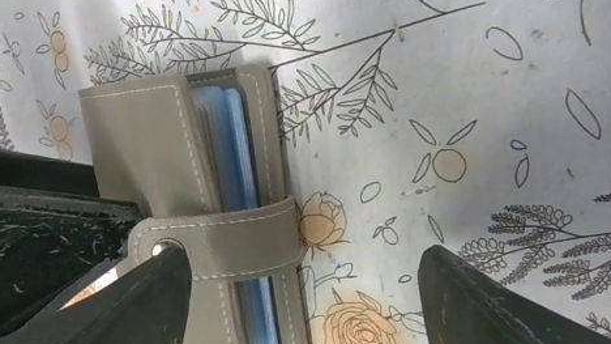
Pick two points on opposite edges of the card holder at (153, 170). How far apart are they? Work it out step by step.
Actual span ~ 5.7 cm
Opposite edges: (128, 248), (297, 215)
Span in the image = sqrt((297 - 128)**2 + (248 - 215)**2) = 172 px
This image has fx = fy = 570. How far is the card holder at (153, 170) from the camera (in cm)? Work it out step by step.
Distance from the camera = focal length * actual span / span in the image = 570 * 5.7 / 172 = 18.9 cm
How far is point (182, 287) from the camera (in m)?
0.142
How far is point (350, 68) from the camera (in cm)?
16.1
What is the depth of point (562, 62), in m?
0.130
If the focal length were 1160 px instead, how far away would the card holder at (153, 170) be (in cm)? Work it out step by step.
Distance from the camera = focal length * actual span / span in the image = 1160 * 5.7 / 172 = 38.4 cm
